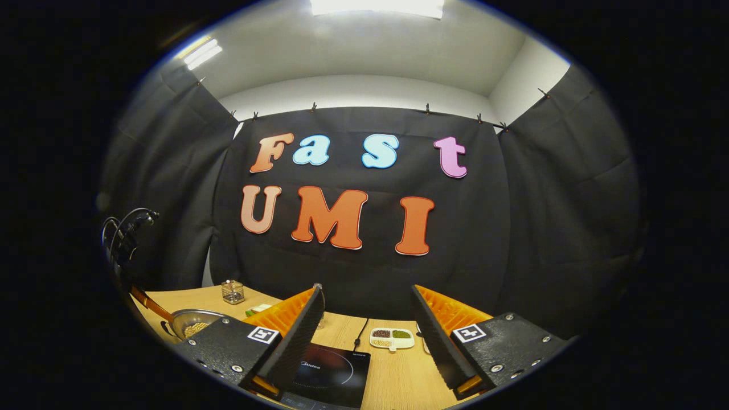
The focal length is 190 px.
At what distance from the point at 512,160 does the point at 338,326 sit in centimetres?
124.3

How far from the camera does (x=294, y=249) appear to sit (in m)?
0.778

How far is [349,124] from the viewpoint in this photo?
2.857 feet

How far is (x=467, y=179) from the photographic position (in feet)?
2.533

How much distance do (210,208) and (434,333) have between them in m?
1.177

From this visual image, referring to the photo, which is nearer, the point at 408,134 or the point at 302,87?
the point at 408,134

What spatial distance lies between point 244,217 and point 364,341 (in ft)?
2.828

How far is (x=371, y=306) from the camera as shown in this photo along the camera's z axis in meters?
0.733

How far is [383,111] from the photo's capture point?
88.9cm

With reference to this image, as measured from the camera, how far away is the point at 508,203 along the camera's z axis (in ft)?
2.318

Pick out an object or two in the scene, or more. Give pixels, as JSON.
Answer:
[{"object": "cooktop", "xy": [330, 368]}, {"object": "pot", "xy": [196, 325]}]

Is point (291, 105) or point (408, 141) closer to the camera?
point (408, 141)

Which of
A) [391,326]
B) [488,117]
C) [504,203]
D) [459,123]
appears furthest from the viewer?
[488,117]

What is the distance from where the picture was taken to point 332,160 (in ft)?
2.694

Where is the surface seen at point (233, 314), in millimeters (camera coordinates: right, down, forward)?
(-499, 444, 423)

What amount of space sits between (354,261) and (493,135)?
110.7 cm

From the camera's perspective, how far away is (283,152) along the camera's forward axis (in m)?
0.858

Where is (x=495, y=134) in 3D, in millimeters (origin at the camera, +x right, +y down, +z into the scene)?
(778, -516, 812)
